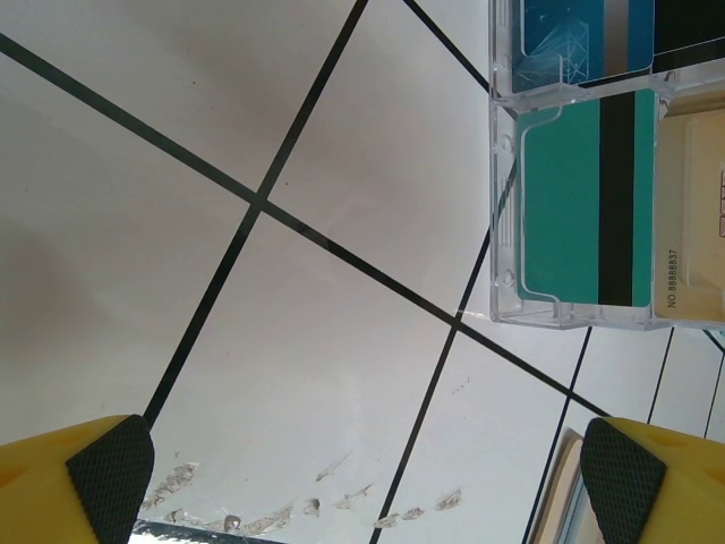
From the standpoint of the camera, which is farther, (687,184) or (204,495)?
(687,184)

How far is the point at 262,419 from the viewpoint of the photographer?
145mm

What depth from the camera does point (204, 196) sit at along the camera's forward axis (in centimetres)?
13.2

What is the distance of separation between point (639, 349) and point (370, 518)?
214 millimetres

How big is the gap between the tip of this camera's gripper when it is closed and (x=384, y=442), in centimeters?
8.6

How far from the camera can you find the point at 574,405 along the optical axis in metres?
0.247

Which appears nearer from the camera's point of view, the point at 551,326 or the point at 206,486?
the point at 206,486

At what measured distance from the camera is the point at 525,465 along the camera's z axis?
22.4 cm

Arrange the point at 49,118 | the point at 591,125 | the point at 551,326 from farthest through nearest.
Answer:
the point at 551,326
the point at 591,125
the point at 49,118

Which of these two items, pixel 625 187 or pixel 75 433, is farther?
pixel 625 187

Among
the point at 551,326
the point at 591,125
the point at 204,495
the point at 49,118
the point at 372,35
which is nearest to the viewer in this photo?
the point at 49,118

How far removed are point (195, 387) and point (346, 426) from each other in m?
0.058

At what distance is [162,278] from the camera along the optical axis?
127mm

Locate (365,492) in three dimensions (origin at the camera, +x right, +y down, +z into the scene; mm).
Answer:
(2, 83, 169)

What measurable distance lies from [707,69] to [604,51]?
3.7 cm

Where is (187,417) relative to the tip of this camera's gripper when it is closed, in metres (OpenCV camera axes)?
(-0.053, 0.008, 0.038)

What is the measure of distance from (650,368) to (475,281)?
0.183 meters

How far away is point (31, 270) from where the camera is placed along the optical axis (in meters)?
0.110

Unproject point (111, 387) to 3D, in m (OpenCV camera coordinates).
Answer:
(-0.068, 0.031, 0.121)

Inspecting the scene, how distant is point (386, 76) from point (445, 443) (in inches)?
5.96

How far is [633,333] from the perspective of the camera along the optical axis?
0.280m

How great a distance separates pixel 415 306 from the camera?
0.179m

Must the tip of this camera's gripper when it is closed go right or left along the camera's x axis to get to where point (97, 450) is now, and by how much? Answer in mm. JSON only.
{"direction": "left", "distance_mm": 47}

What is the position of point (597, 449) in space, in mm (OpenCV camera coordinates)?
(47, 35, 88)

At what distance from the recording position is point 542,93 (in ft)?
0.631

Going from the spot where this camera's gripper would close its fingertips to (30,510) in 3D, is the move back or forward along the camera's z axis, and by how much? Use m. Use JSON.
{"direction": "back", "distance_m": 0.031}

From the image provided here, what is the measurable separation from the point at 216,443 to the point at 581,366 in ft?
0.660
